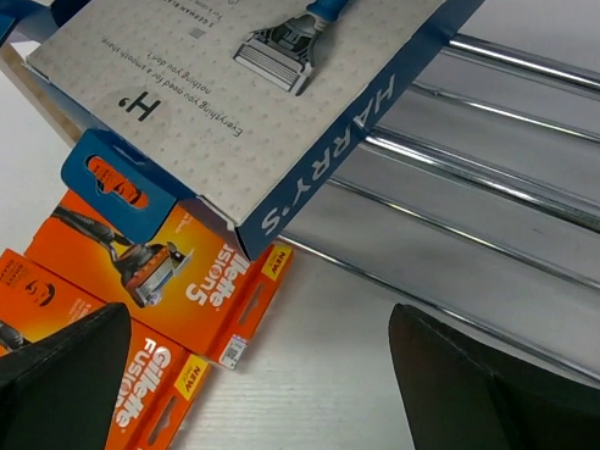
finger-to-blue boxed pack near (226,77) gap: 0.079 metres
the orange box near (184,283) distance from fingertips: 0.213 metres
